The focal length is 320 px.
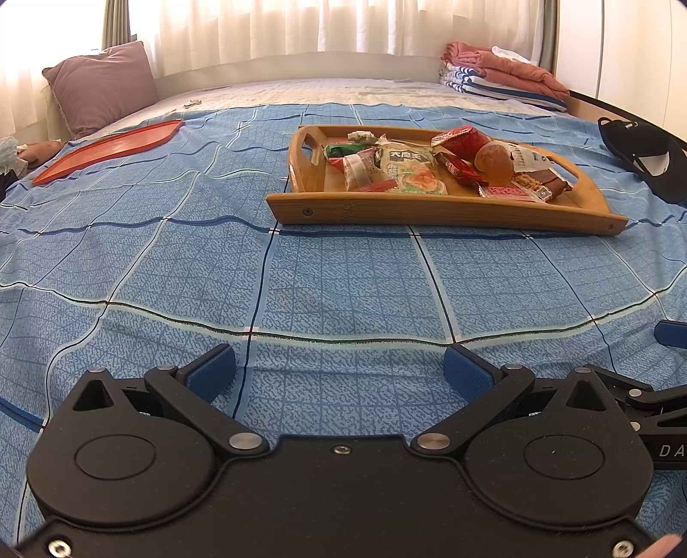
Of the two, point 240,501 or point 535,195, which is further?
point 535,195

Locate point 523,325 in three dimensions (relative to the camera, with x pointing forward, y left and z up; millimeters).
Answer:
(167, -107, -32)

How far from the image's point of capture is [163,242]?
8.96 inches

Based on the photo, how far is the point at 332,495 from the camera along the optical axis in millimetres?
45

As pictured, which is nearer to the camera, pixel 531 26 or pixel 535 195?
pixel 535 195

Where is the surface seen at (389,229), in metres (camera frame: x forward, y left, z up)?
(0.250, -0.037, 0.032)

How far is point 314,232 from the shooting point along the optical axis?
0.802 feet

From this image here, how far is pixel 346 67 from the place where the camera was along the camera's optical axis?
138.3 centimetres

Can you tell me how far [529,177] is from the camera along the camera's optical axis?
12.56 inches

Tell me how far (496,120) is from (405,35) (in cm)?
101.6

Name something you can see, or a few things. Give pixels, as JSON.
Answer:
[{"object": "black cap", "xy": [652, 161]}]

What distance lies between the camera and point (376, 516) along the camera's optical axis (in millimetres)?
40

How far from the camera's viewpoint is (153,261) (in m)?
0.209

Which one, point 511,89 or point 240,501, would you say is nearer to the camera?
point 240,501

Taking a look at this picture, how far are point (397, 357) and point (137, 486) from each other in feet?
0.426

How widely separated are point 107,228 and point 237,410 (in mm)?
249

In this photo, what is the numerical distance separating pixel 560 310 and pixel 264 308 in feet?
0.620

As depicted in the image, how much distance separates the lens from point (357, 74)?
141.0 centimetres
